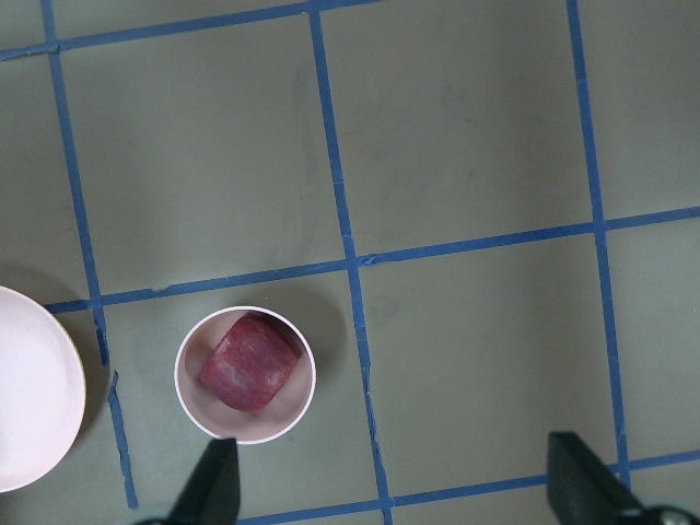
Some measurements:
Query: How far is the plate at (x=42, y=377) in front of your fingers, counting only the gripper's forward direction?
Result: Approximately 12.0 inches.
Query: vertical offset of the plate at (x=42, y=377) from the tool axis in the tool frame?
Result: Down: 3.2 inches.
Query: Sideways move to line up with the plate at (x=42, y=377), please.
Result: Left: 12.0 inches.
